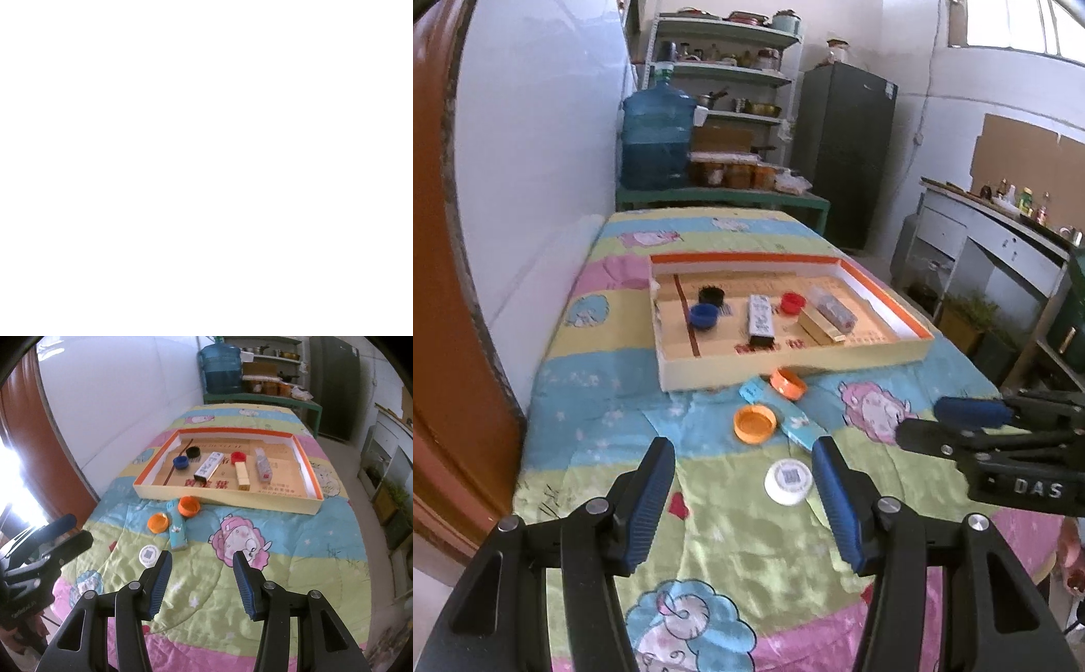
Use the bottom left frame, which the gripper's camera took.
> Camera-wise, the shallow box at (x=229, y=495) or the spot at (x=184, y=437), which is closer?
Checking the shallow box at (x=229, y=495) against the spot at (x=184, y=437), the one with less depth is the shallow box at (x=229, y=495).
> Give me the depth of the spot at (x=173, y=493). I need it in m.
In camera coordinates, the spot at (x=173, y=493) has a depth of 0.237 metres.
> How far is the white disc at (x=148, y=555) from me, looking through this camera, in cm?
In camera coordinates, the white disc at (x=148, y=555) has a depth of 18.8 centimetres.
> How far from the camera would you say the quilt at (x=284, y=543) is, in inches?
The distance between the lens and the quilt at (x=284, y=543) is 7.2 inches.
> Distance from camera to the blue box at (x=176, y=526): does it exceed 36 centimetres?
No.
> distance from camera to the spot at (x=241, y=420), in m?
The spot at (x=241, y=420) lies at roughly 0.468 metres from the camera.
